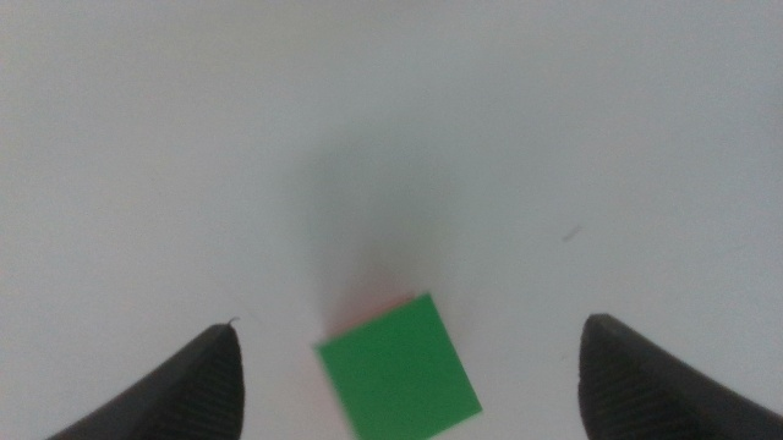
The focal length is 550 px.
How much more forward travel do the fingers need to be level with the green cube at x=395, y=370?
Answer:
around 70 millimeters
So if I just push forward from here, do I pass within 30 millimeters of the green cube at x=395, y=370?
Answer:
no
